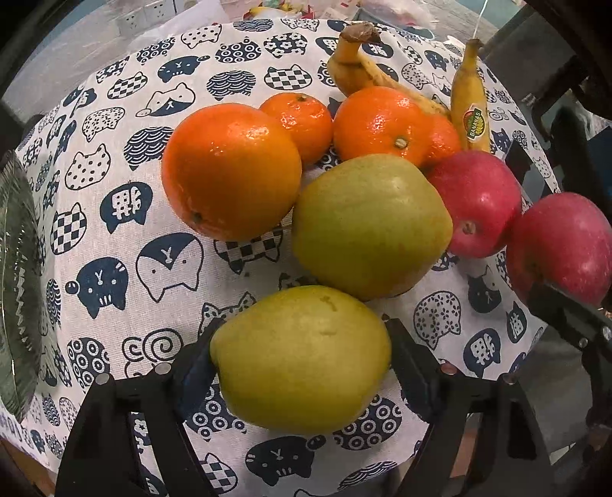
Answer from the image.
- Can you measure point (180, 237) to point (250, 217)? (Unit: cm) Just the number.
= 5.7
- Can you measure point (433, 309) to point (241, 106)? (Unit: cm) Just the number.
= 16.1
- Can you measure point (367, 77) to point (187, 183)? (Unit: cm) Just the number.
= 12.4
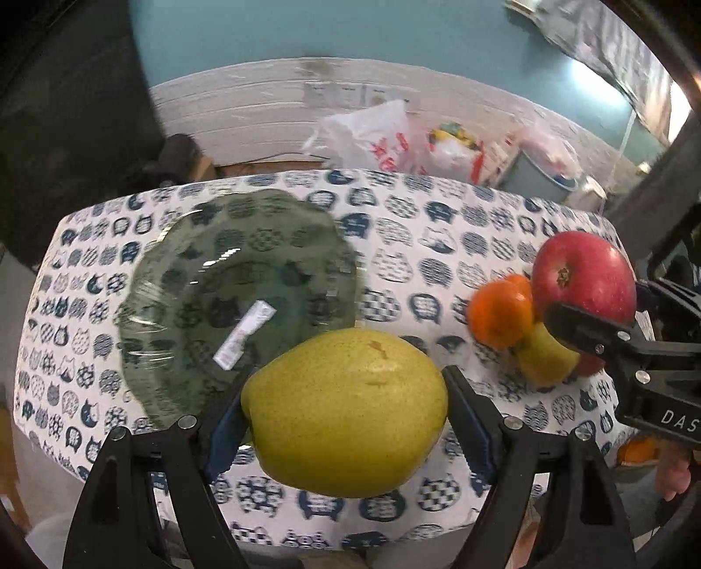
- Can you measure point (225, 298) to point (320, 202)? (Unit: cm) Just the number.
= 15.1
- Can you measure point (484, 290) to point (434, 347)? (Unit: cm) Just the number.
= 7.2
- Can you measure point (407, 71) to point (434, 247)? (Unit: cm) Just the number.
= 62.4
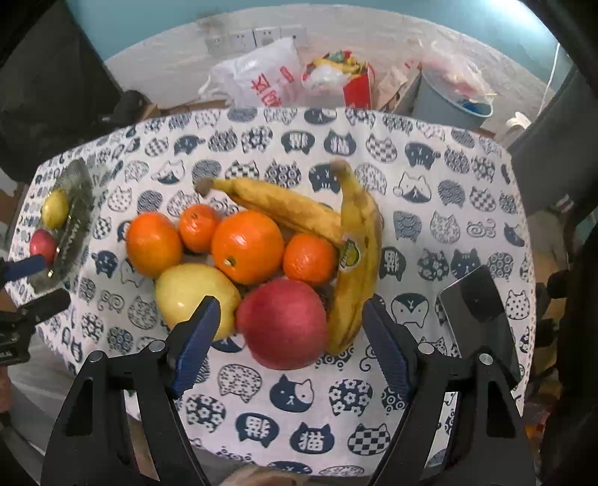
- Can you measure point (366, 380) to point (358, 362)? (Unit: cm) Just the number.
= 2.0
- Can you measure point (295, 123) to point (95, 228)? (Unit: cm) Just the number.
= 29.8
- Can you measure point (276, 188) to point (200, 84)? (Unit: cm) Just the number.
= 82.8
